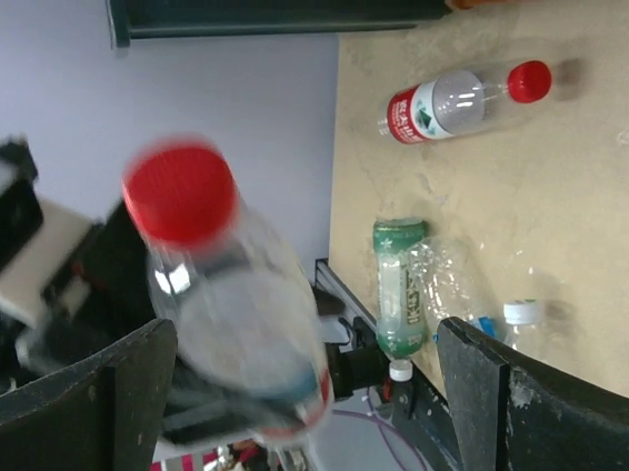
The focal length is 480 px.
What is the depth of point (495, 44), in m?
0.461
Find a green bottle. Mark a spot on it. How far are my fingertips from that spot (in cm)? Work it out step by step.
Where the fingertips would meet: at (306, 324), depth ≈ 15.0 cm
Green bottle: at (398, 233), depth ≈ 58.8 cm
Ahead = object depth − fingertip depth = 58.8 − 15.0 = 43.8 cm
Right of the fingertips ≈ 10.8 cm
Down from the fingertips ≈ -6.4 cm
Straight-line distance = √(ahead² + right² + down²) = √(43.8² + 10.8² + (-6.4)²) = 45.6 cm
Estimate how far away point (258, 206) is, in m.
0.891
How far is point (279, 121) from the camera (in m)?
0.823
